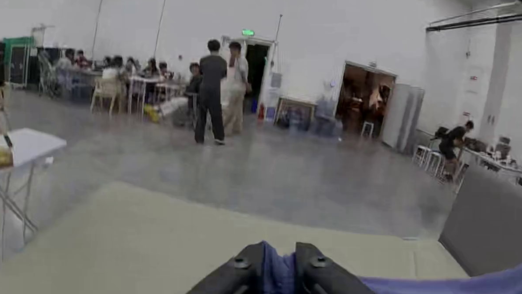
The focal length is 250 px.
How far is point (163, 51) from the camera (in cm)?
648.8
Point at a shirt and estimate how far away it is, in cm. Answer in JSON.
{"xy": [212, 66], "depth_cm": 370.1}
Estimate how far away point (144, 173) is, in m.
2.504
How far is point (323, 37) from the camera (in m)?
6.429
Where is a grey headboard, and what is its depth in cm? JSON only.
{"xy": [487, 235], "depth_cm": 85.0}
